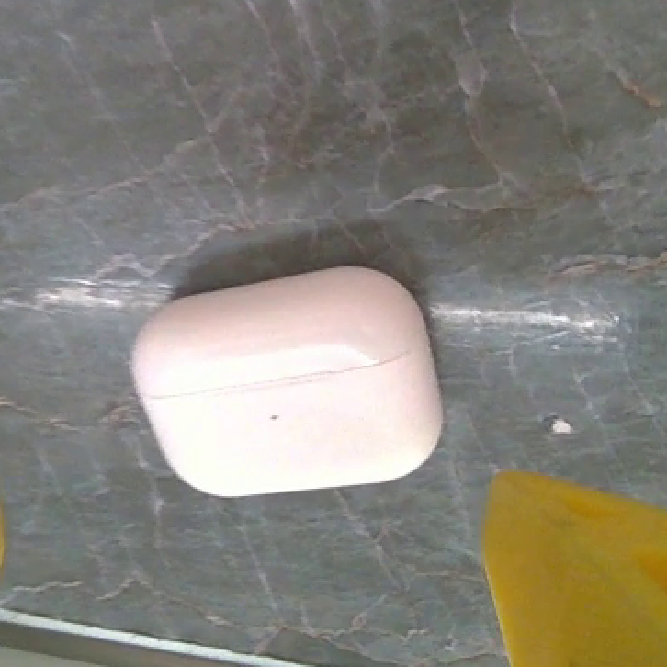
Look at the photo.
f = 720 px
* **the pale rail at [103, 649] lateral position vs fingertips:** left by 1.5 in
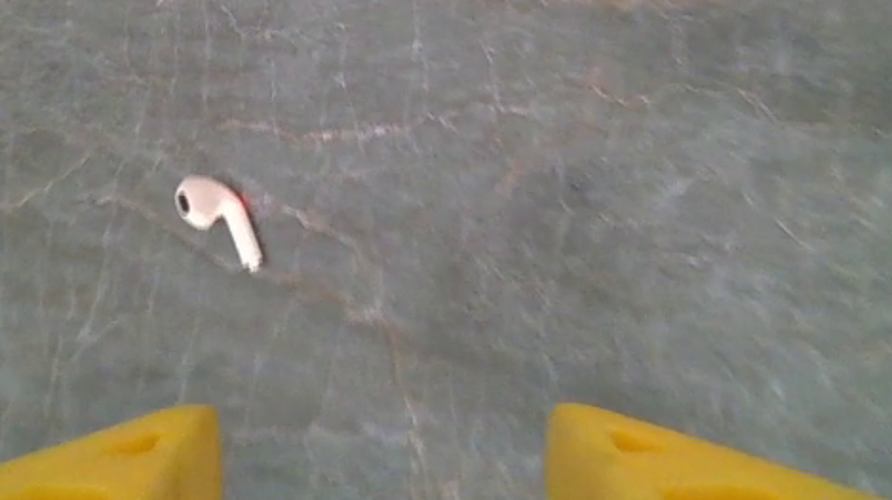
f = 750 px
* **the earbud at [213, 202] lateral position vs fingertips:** left by 2.0 in
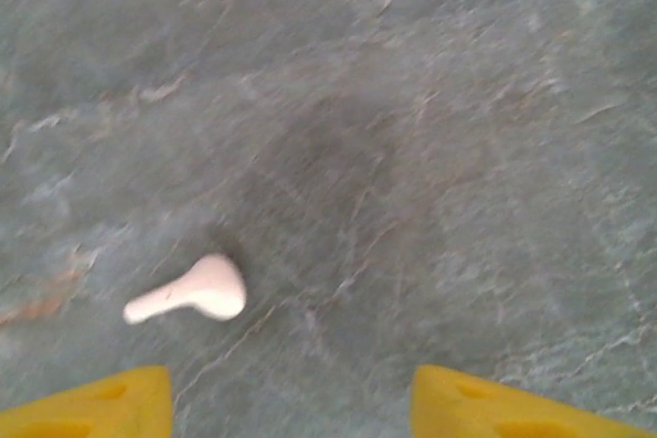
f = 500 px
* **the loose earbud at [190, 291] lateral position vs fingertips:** left by 1.0 in
